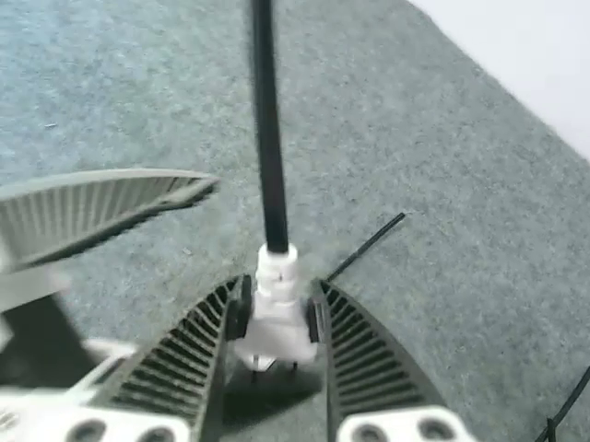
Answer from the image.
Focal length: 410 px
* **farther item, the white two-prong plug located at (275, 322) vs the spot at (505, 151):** The spot at (505, 151)
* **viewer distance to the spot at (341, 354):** 100 millimeters
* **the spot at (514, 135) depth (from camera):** 433 millimeters
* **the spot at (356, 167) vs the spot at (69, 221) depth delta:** 282 millimeters
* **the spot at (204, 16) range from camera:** 442 millimeters
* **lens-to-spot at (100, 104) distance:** 393 millimeters
